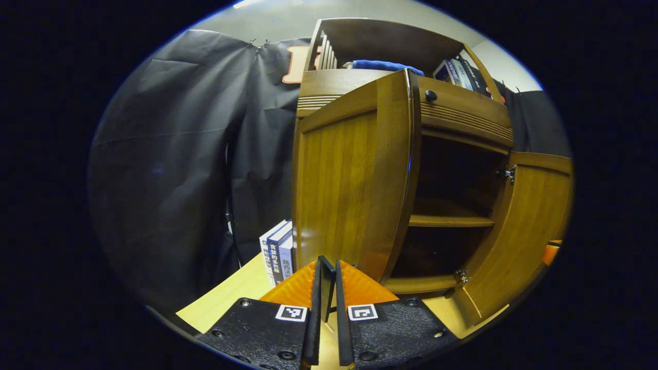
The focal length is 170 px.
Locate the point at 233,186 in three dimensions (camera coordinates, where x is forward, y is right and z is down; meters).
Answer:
(0.624, -0.419, 0.000)

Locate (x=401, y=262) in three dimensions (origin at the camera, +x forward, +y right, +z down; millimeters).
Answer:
(526, 270, 330)

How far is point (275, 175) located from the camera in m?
0.704

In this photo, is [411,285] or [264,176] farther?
[264,176]

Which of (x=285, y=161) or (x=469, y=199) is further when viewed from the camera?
(x=285, y=161)

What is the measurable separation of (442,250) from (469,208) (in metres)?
0.267

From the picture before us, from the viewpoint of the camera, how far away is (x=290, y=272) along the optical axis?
16.23 inches

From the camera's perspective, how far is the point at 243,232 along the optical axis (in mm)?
683

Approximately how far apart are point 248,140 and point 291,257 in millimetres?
558

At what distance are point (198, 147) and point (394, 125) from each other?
0.621 meters

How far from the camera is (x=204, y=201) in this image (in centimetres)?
49.6

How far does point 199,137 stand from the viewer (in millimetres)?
425

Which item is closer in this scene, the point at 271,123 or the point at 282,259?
the point at 282,259

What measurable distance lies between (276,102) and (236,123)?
219mm

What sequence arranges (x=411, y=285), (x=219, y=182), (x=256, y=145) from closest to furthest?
(x=411, y=285) < (x=219, y=182) < (x=256, y=145)

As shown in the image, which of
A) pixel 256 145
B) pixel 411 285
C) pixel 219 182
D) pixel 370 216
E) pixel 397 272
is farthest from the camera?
pixel 256 145

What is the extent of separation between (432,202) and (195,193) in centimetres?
84.7

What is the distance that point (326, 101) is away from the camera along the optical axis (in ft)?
0.956

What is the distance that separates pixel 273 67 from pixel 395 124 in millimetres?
902

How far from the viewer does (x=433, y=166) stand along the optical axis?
549 mm

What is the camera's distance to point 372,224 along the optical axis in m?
0.136

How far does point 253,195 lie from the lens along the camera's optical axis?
26.59 inches

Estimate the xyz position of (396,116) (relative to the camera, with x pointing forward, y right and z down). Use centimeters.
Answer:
(10.6, 5.0, -6.0)
